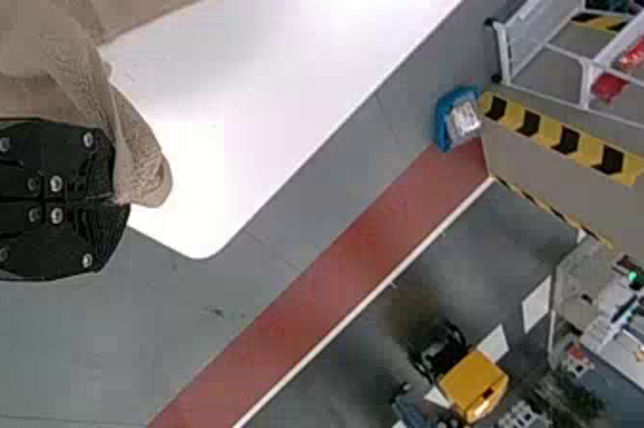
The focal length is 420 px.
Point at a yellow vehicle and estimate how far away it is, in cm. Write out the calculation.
Pixel: (457, 367)
Opposite edges: (440, 386), (477, 350)
Span in pixels = √((477 − 440)² + (386 − 350)²) = 52 px
Physical span ≈ 50.7 cm
Distance from the camera = focal length × physical span ÷ span in pixels = 420 × 50.7 ÷ 52 = 409.5 cm
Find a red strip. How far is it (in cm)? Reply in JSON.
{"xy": [442, 176], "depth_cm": 253.5}
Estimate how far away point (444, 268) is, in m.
3.39
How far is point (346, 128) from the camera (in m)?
1.83
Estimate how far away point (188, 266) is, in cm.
178.5
